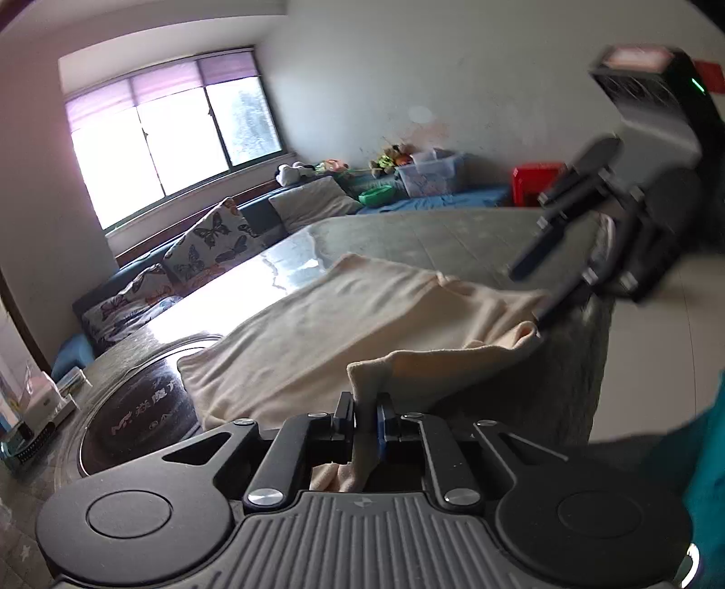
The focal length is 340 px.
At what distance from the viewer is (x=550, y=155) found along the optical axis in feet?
5.47

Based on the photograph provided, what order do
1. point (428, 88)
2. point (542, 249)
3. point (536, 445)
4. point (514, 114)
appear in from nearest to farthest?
point (536, 445) → point (542, 249) → point (514, 114) → point (428, 88)

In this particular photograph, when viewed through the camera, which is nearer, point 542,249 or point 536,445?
point 536,445

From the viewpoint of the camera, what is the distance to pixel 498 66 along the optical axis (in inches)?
59.92

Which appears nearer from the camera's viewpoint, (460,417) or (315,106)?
(460,417)

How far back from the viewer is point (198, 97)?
2.39m

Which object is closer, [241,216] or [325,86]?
[241,216]

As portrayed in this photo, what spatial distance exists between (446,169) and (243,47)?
8.571 feet

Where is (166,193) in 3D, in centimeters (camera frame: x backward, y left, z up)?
(-244.4, 175.2, 110.3)

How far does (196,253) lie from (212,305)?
158.8 centimetres

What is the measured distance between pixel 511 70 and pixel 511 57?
0.09m

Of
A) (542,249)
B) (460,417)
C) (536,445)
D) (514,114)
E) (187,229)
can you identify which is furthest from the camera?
(187,229)

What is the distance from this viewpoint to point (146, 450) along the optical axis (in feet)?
0.82

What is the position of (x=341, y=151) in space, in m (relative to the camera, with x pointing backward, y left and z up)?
(-2.764, 0.213, 1.504)

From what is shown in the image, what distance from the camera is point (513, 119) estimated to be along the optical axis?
1686mm

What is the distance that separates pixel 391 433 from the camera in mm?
106

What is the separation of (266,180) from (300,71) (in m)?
1.13

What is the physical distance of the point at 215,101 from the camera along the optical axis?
2518 millimetres

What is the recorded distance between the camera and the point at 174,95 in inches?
87.19

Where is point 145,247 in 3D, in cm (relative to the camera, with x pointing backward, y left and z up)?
(-209.9, 164.5, 53.5)

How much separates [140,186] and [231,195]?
86.5cm

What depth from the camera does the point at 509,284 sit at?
0.32 m

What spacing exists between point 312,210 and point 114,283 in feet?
4.86
